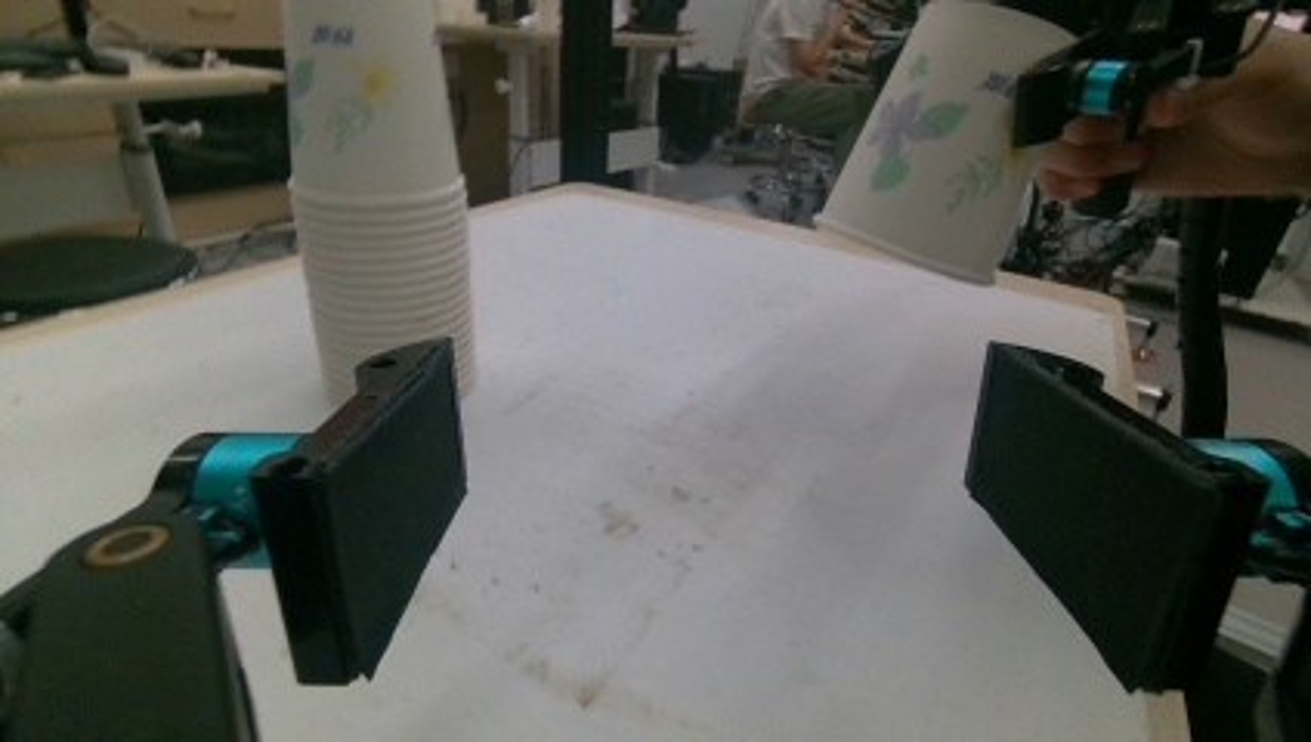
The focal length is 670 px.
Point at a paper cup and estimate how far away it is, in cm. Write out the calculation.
Pixel: (935, 177)
Endpoints: (876, 106), (1034, 161)
Apparent span = sqrt((1034 - 876)**2 + (161 - 106)**2) = 167 px
Actual span ~ 5.7 cm
Distance from the camera = focal length * actual span / apparent span = 670 * 5.7 / 167 = 22.9 cm
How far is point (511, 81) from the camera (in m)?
2.162
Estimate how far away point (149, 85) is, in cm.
120.4
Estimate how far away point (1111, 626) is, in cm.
7.3
